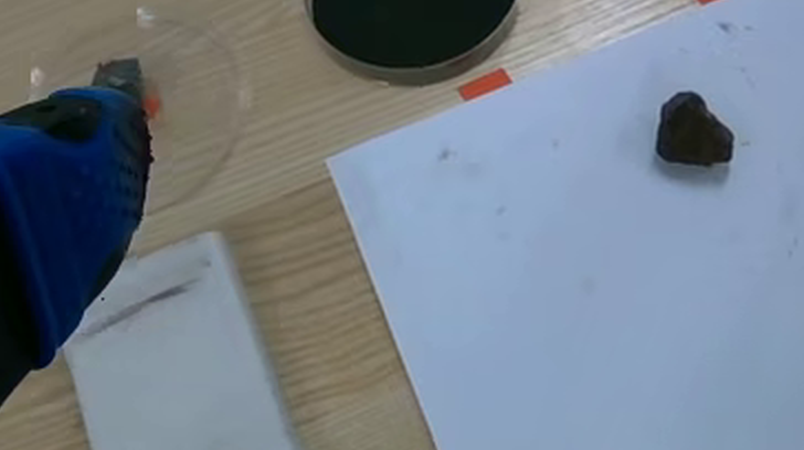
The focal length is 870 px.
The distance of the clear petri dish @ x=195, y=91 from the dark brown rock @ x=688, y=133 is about 19.0 centimeters.
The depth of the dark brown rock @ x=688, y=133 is 30.2 centimeters.
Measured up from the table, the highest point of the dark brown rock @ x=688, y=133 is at 1.9 centimeters.
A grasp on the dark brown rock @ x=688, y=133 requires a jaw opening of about 2.4 centimeters.
